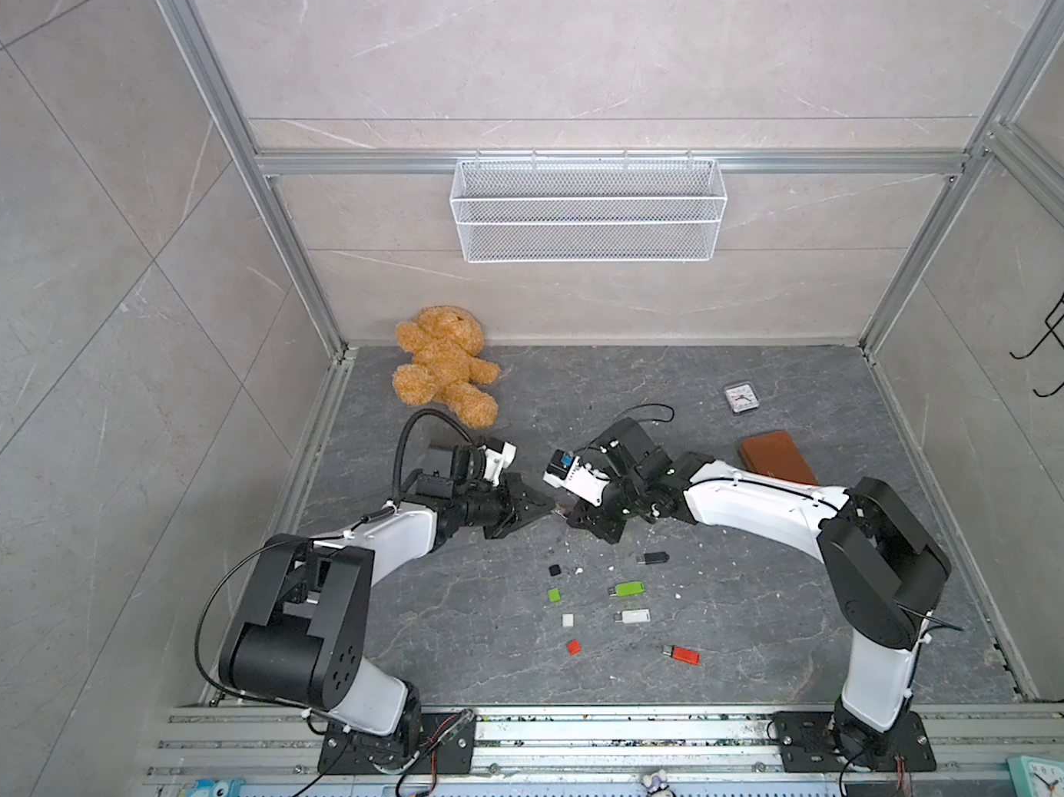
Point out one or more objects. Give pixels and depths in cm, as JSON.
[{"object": "small square pink-white packet", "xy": [743, 398], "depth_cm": 111.2}, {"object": "teal alarm clock", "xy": [1045, 788], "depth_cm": 70.2}, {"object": "red usb drive", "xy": [677, 653], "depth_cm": 82.6}, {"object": "brown teddy bear", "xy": [444, 343], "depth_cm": 111.3}, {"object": "white wire mesh basket", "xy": [496, 219], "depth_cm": 95.3}]
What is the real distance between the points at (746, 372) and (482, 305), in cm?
57.6
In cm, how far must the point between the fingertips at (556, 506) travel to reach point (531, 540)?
10.1
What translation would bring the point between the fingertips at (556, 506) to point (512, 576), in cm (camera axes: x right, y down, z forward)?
-7.2, 11.8, 2.6
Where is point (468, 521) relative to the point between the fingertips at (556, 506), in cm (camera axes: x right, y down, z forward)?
-12.3, 0.6, -7.8
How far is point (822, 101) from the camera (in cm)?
87.6
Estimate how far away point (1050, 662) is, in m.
0.823
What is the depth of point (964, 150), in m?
0.936
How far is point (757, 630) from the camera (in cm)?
85.0
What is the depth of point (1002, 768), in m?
0.744
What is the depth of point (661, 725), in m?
0.781
